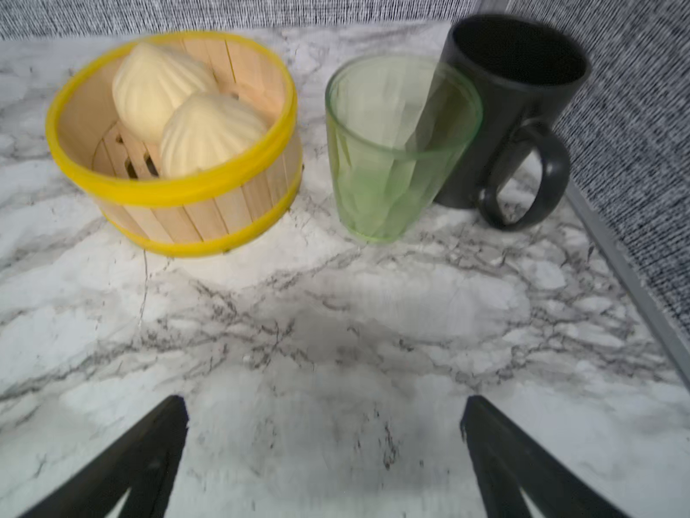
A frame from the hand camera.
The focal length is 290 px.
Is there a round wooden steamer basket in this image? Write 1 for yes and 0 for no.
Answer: 1
